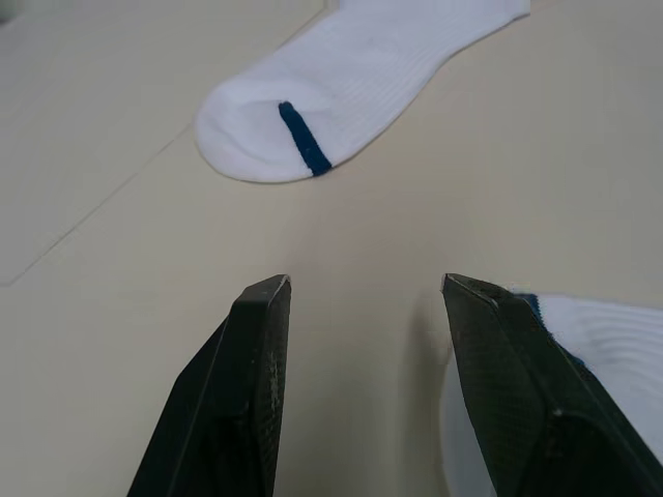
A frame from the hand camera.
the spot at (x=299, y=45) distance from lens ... 22 centimetres
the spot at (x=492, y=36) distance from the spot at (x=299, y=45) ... 10 centimetres
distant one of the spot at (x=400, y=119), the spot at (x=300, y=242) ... the spot at (x=400, y=119)
